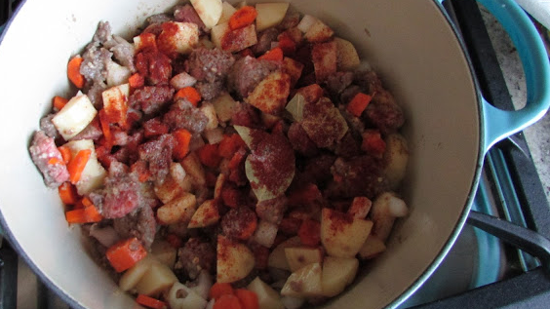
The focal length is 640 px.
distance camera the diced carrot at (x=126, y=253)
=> 375 millimetres
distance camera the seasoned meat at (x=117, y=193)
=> 386 millimetres
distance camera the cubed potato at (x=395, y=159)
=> 405 millimetres
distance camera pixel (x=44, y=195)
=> 383 millimetres
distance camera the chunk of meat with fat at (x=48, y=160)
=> 382 millimetres
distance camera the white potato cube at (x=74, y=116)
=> 401 millimetres
